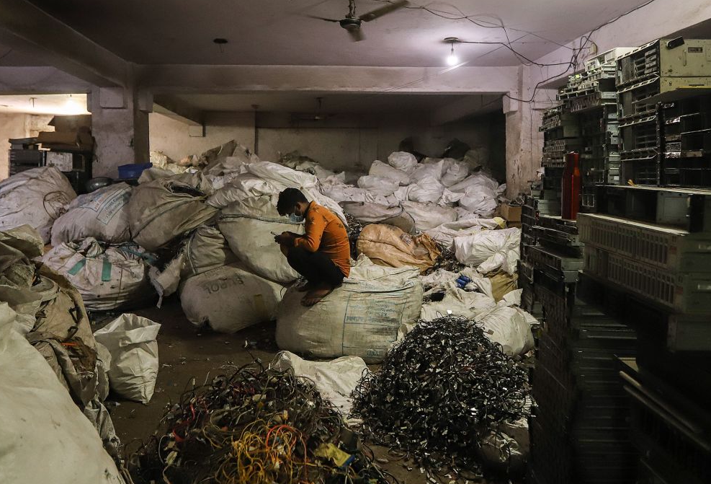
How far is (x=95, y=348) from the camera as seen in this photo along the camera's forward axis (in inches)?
95.9

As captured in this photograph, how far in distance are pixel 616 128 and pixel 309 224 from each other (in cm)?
183

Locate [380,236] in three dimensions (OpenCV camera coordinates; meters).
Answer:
(0.25, -0.06, 5.19)

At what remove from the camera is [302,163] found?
8953 millimetres

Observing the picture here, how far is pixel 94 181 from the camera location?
5664 millimetres

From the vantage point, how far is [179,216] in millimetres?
4424

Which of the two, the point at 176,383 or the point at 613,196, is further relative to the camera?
the point at 176,383

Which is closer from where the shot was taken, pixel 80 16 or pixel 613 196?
pixel 613 196

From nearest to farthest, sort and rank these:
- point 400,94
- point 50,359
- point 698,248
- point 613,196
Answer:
1. point 698,248
2. point 613,196
3. point 50,359
4. point 400,94

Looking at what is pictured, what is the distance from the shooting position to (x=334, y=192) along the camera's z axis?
6.00 metres

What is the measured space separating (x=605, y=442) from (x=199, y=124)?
32.4 feet

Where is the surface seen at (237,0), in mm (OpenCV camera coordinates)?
(-885, -1807, 3928)

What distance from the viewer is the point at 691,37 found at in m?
3.96

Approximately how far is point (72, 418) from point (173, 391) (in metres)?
1.78

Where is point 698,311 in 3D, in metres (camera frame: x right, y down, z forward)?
(0.72, 0.15, 1.12)

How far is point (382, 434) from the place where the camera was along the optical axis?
7.96ft

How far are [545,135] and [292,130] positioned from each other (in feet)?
25.8

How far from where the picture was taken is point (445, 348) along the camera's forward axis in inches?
102

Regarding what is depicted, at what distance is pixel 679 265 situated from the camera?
1114 mm

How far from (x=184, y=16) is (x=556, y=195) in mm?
3272

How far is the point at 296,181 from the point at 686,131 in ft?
10.2

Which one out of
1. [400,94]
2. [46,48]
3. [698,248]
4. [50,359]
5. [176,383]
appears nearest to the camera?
[698,248]

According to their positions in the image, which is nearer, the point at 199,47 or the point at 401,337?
the point at 401,337
